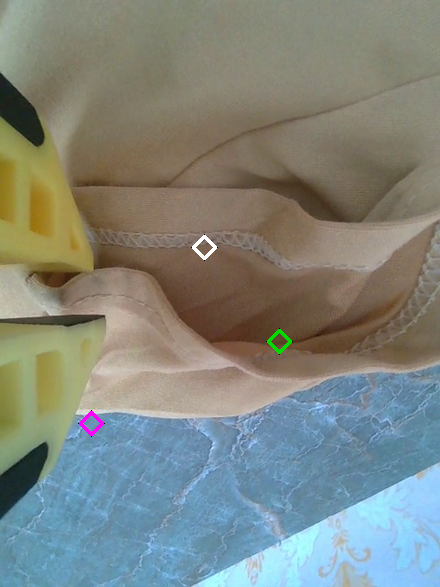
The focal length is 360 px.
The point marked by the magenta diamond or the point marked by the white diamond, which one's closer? the point marked by the white diamond
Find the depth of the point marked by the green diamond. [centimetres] 11.4 cm
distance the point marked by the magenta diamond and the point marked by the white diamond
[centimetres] 10.4 cm
